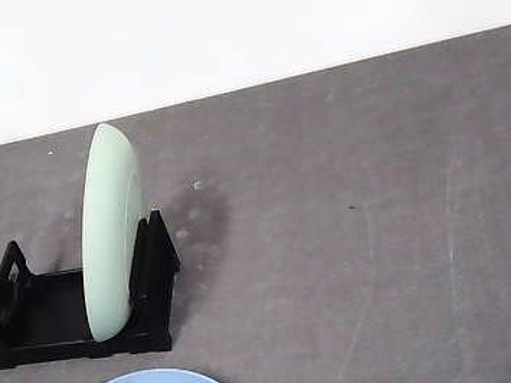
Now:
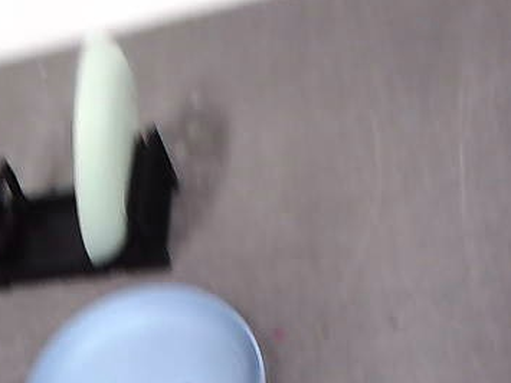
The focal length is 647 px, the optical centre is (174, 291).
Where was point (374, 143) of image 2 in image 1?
[368, 229]
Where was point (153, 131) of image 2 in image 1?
[156, 214]
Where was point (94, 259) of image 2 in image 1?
[96, 338]
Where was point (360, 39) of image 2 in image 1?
[352, 129]
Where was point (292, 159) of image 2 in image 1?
[289, 243]
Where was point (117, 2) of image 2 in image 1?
[123, 91]
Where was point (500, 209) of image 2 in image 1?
[490, 296]
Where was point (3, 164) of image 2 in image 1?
[12, 244]
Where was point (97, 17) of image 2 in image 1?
[103, 105]
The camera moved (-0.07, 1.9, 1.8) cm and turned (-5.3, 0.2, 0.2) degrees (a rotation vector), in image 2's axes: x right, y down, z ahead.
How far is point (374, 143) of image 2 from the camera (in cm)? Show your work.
Same point in image 1: (368, 229)
Lens distortion: small
Corrected for the turn = (368, 229) rotated by (5.3, -0.2, -0.2) degrees = (368, 167)
Shift in y = 167 − 143 = 24 px
Pixels from centre = 167 − 291 = -124 px
Depth = (focal length × move down − pixels from centre × move ahead) / shift = (647 × 1.9 − (-124) × 1.8) / 24 = (1229.3 − (-223.2)) / 24 = 1452.5 / 24 = 60.5 cm
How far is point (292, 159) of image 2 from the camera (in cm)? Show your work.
Same point in image 1: (289, 243)
Lens distortion: small
Corrected for the turn = (289, 243) rotated by (5.3, -0.2, -0.2) degrees = (288, 182)
Shift in y = 182 − 159 = 23 px
Pixels from centre = 182 − 291 = -109 px
Depth = (focal length × move down − pixels from centre × move ahead) / shift = (647 × 1.9 − (-109) × 1.8) / 23 = (1229.3 − (-196.2)) / 23 = 1425.5 / 23 = 62.0 cm
